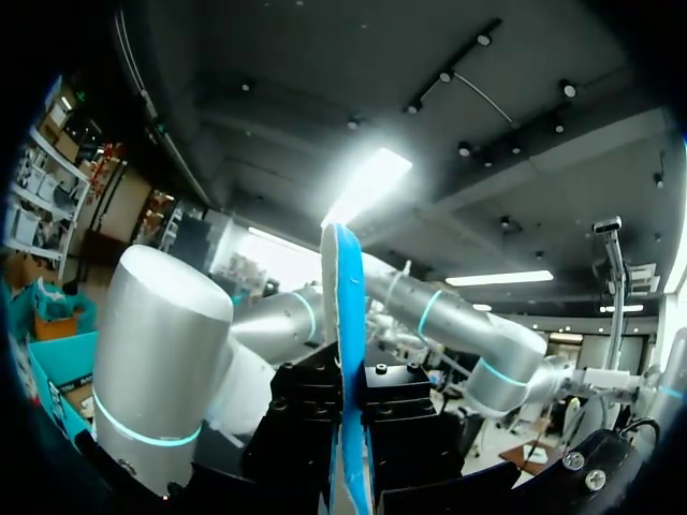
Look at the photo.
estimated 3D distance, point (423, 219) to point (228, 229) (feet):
12.4
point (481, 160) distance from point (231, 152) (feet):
10.9
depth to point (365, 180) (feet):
5.8
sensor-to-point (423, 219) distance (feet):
9.1
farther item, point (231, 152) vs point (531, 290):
point (531, 290)
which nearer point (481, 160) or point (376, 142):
point (481, 160)
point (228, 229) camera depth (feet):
13.8
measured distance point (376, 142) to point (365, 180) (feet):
2.2
